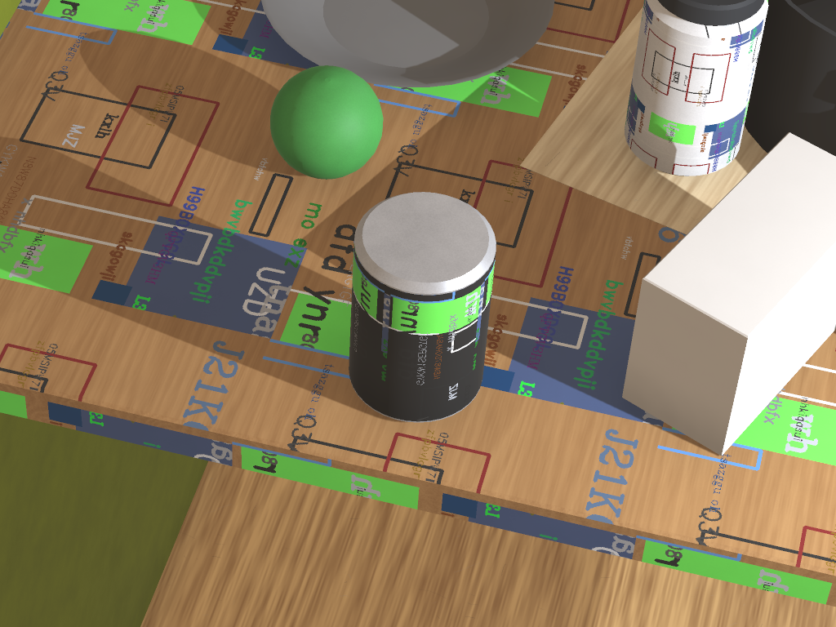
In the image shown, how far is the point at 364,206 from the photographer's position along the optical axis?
4.611 feet

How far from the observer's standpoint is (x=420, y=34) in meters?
1.51

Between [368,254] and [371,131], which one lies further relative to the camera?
[371,131]

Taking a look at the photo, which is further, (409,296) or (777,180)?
(777,180)

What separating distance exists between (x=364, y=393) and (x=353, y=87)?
0.20m

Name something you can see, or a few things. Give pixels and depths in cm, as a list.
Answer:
- box (740,300): 123.4 cm
- can (420,305): 122.1 cm

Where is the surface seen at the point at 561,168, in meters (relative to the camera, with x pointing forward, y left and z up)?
(1.435, -0.086, 0.087)

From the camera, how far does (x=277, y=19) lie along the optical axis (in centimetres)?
148.2

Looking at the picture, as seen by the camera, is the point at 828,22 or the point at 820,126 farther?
the point at 828,22

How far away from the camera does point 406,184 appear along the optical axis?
142.0 cm

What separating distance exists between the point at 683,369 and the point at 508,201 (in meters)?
0.20

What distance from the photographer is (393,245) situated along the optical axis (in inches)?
48.46

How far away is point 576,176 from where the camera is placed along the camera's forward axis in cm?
143.1

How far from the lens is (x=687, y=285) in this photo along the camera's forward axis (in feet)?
4.07

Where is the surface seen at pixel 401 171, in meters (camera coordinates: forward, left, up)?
(1.427, 0.010, 0.085)

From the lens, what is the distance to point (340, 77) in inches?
54.42

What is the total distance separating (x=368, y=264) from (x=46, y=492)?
67.5cm

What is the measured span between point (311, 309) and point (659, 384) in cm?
20.4
